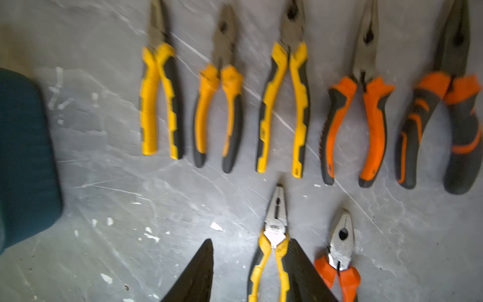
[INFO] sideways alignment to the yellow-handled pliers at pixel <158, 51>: Left 10.1 cm
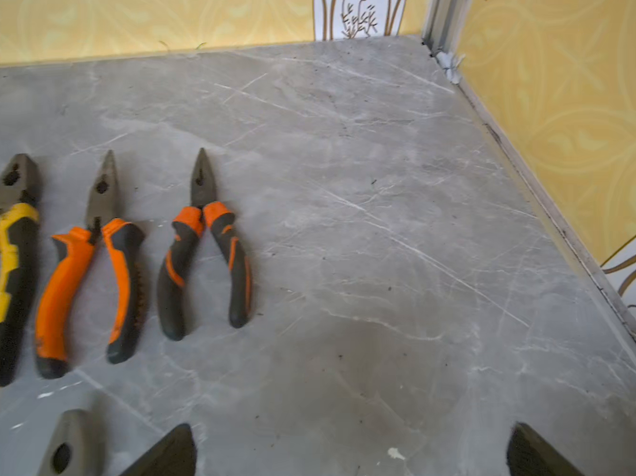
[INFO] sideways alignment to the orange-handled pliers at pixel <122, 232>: Left 15.6 cm
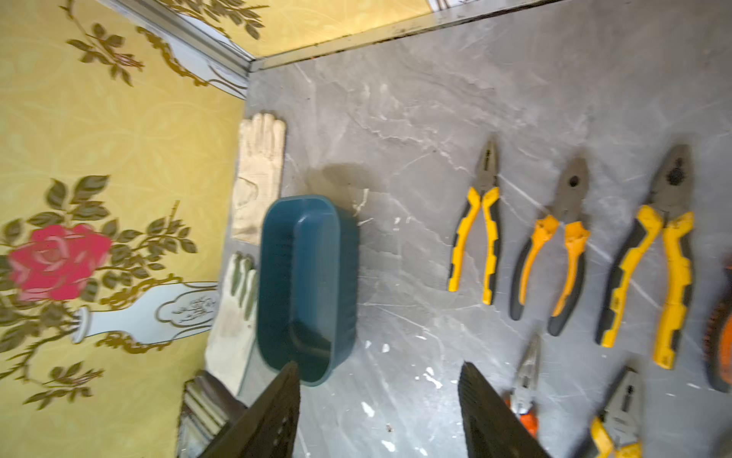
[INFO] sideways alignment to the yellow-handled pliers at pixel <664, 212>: Right 24.7 cm
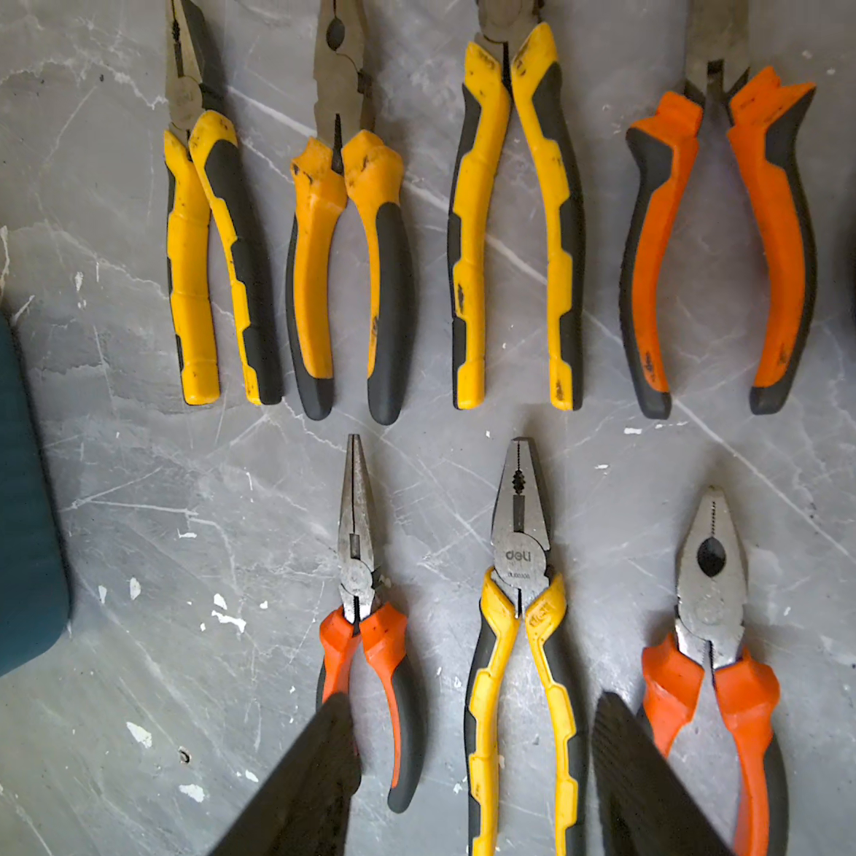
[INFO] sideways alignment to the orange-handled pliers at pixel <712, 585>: Right 8.4 cm
